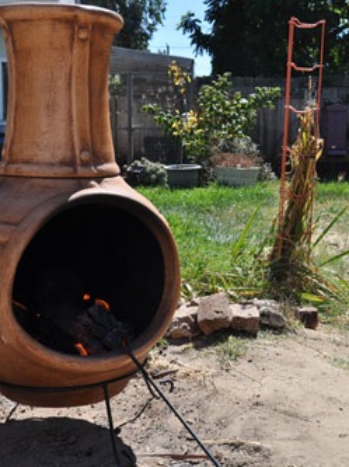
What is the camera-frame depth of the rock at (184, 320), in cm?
442.6
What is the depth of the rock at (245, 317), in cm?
454.3
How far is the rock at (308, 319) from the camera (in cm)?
489.8
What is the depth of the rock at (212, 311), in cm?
446.9
